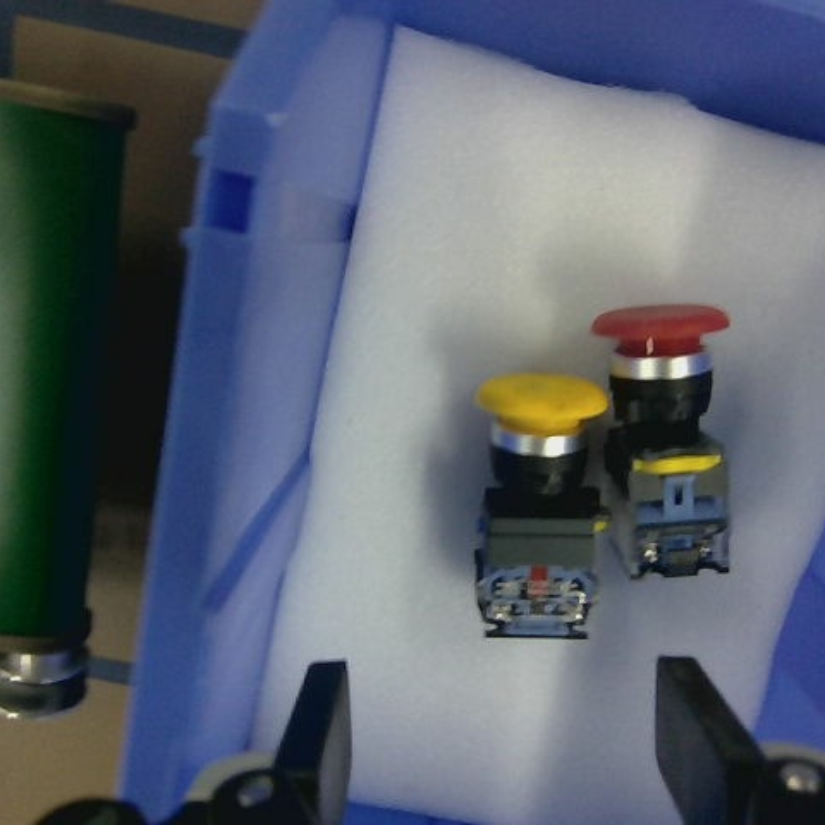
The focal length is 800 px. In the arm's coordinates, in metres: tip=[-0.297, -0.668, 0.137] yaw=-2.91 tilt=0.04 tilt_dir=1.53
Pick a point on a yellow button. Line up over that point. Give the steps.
Yellow button: pixel (531, 403)
Spot straight below the gripper: (484, 568)
Gap right in the image ≈ 0.015 m
Gap up in the image ≈ 0.049 m
Image right, in the arm's axes = (cos(yaw), sin(yaw)) = (cos(-2.91), sin(-2.91)) = (-0.973, -0.230)
Image up, in the arm's axes = (-sin(yaw), cos(yaw)) = (0.230, -0.973)
Move = gap right · image right + gap up · image up = 0.015 · (-0.973, -0.230) + 0.049 · (0.230, -0.973) = (-0.003, -0.051) m
Goal = tip + move = (-0.297, -0.668) + (-0.003, -0.051) = (-0.300, -0.719) m
Distance to move = √((-0.003)² + (-0.051)²) = 0.051 m
Already lined up (within 0.02 m)? 0.051 ≥ 0.02, so no
